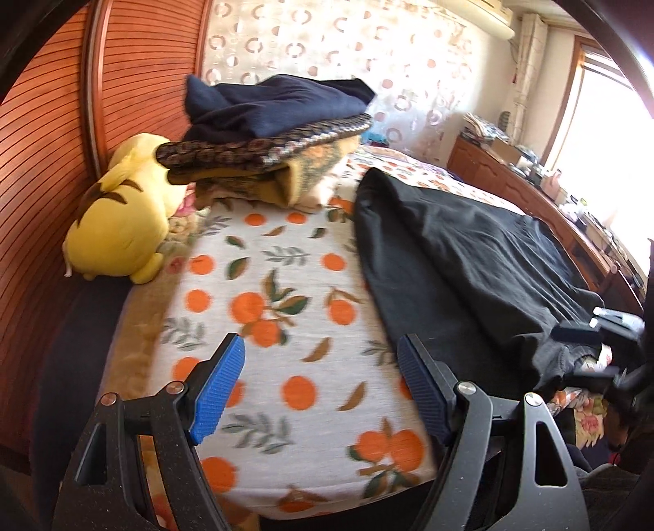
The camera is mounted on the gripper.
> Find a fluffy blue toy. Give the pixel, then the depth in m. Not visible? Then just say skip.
skip
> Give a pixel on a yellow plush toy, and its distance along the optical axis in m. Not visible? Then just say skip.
(123,217), 0.339 m
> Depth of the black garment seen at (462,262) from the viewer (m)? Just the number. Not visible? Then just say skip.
0.229
